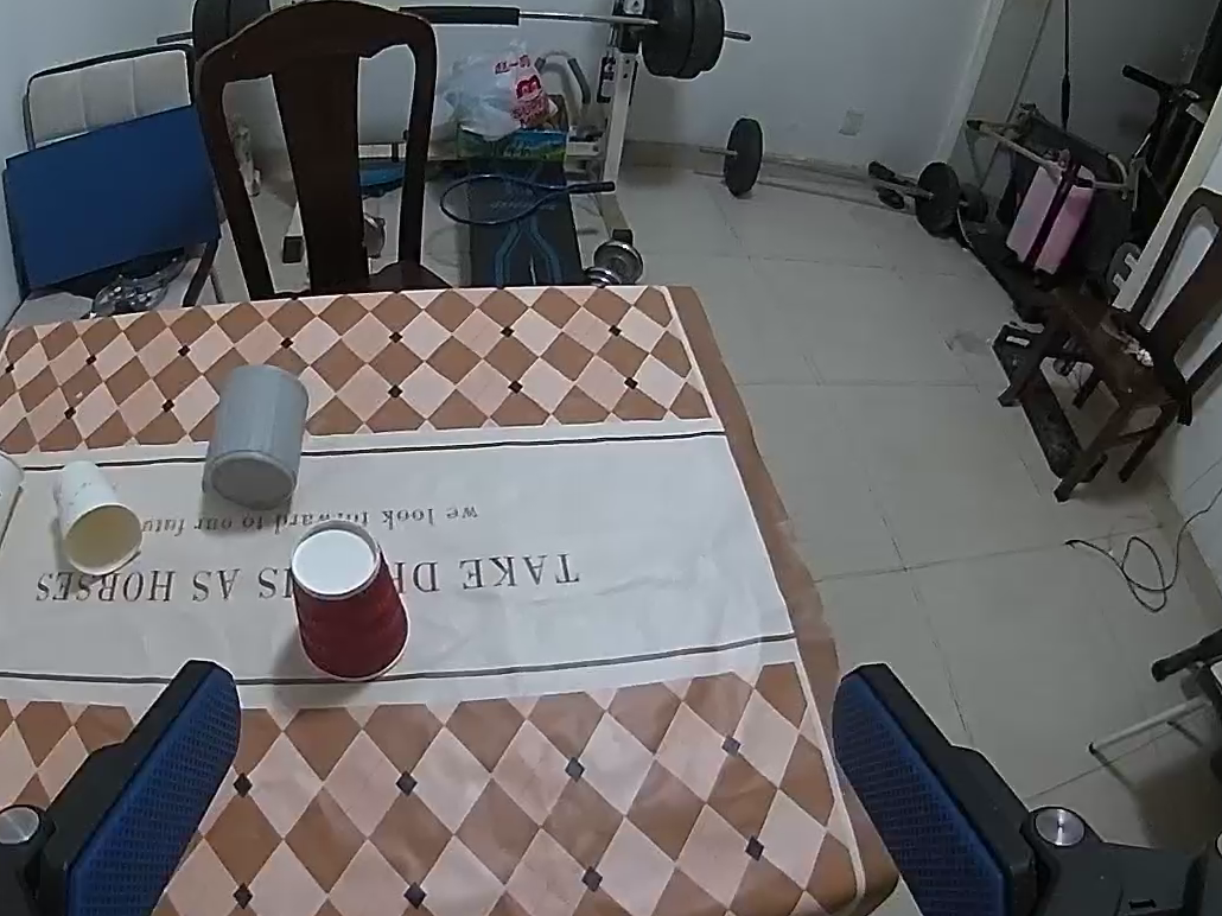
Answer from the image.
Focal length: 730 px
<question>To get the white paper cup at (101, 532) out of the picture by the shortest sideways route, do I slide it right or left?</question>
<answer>left</answer>
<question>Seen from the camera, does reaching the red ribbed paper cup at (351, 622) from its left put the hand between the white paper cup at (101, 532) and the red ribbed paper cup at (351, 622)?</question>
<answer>yes</answer>
